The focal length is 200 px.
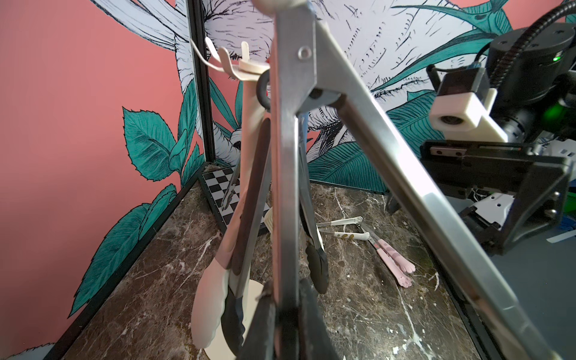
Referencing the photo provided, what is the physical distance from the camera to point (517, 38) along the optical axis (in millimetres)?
211

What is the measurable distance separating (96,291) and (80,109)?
33.3 centimetres

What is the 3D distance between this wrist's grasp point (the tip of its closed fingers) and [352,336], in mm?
387

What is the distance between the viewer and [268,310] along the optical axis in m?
0.073

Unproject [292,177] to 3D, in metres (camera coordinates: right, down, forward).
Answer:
(0.003, 0.001, 0.072)

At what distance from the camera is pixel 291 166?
0.071 m

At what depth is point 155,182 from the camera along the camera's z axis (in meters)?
0.543

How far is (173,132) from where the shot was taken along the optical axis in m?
0.592

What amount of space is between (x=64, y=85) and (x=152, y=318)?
1.279 feet

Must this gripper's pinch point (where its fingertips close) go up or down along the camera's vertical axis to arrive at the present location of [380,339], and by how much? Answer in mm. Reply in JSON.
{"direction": "down", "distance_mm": 239}

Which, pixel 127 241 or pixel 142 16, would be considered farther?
pixel 127 241

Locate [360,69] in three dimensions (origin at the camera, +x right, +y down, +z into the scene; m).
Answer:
(0.228, -0.289, 0.594)

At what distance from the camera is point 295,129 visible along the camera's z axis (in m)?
0.071

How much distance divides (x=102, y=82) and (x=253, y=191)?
0.414m

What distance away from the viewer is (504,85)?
219 mm

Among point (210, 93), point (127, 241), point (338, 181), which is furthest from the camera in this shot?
point (338, 181)

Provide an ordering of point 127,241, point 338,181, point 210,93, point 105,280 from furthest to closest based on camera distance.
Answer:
point 338,181
point 210,93
point 127,241
point 105,280

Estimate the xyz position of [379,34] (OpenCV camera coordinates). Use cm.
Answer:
(25.9, -35.5, 54.3)

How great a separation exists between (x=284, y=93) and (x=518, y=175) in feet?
0.856

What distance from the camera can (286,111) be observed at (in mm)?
70

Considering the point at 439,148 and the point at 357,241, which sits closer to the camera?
the point at 439,148

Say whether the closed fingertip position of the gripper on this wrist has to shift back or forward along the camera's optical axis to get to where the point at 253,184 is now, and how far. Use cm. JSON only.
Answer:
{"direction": "forward", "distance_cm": 5.1}

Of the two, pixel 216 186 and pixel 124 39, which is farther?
pixel 216 186

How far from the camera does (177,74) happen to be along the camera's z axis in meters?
0.568

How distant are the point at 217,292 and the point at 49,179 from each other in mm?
341

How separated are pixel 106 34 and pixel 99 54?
39 millimetres

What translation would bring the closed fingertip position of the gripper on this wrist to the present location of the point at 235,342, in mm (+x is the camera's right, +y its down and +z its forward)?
(-43, 93, 88)
